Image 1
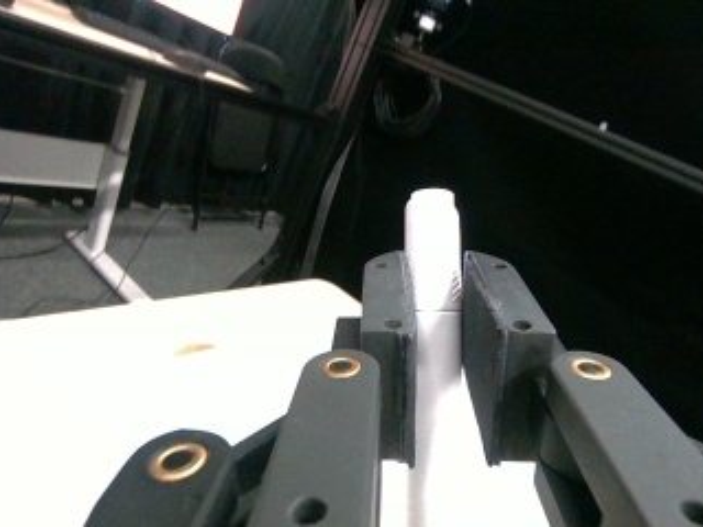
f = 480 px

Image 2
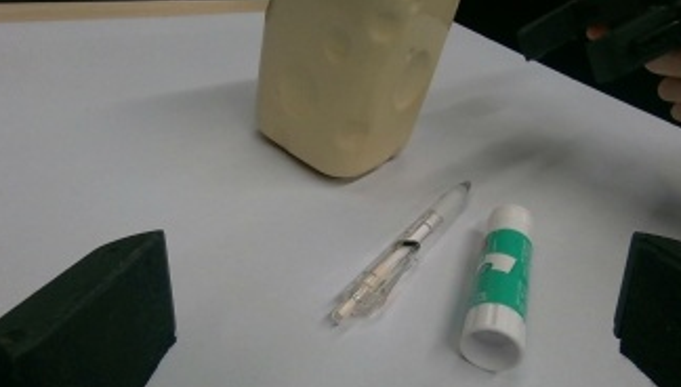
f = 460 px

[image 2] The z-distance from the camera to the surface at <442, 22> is 0.244 m.
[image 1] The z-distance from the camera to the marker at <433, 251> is 0.105 m.
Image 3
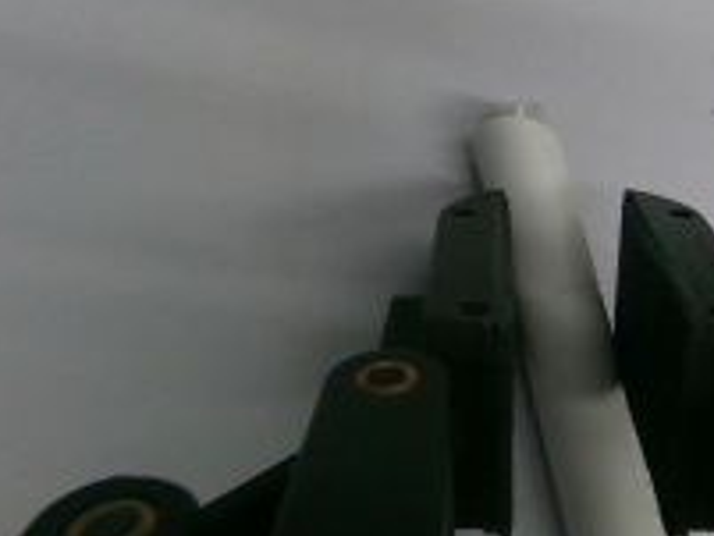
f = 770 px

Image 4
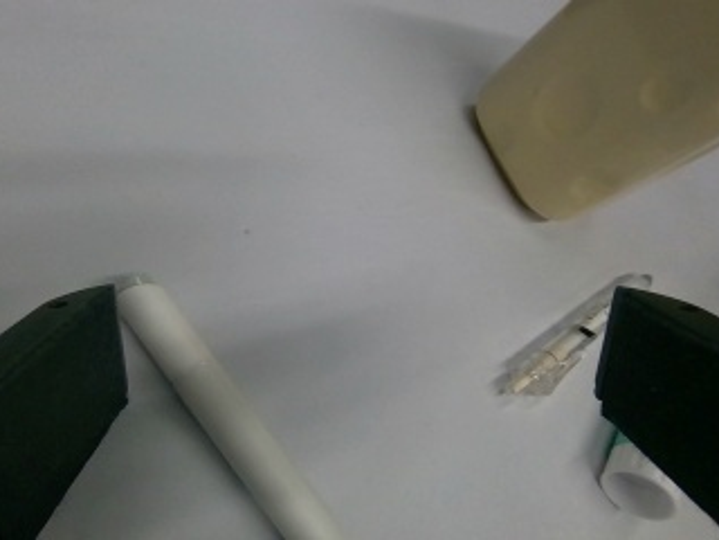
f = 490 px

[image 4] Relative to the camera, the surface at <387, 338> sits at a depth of 0.178 m.
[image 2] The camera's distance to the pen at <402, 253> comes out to 0.225 m.
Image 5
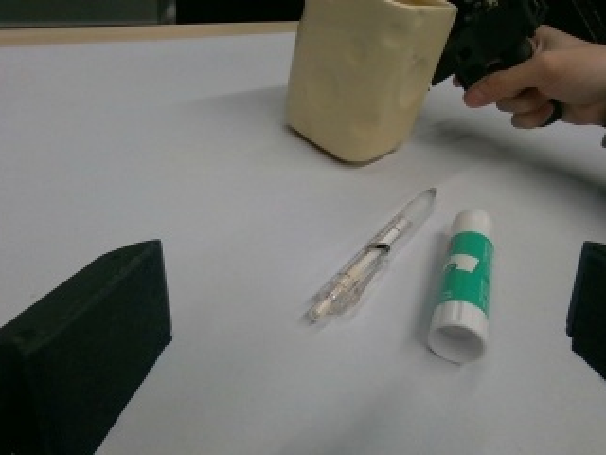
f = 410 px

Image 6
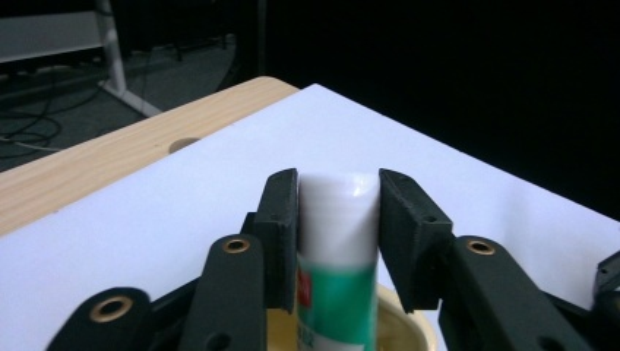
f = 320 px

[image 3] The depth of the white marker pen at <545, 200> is 0.096 m.
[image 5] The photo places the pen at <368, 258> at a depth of 0.218 m.
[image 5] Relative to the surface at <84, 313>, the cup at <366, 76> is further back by 0.196 m.
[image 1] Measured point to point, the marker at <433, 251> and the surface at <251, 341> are 0.328 m apart.
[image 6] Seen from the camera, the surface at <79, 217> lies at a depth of 0.250 m.
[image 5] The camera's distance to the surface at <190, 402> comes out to 0.154 m.
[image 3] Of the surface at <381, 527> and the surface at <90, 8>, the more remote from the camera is the surface at <90, 8>.
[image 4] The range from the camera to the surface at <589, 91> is 0.213 m.
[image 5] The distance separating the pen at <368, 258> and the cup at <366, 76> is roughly 0.121 m.
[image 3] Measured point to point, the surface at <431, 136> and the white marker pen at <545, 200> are 0.028 m apart.
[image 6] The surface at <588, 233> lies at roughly 0.365 m from the camera.
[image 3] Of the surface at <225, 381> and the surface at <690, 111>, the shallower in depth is the surface at <225, 381>.
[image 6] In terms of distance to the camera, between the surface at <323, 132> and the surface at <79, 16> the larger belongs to the surface at <79, 16>.
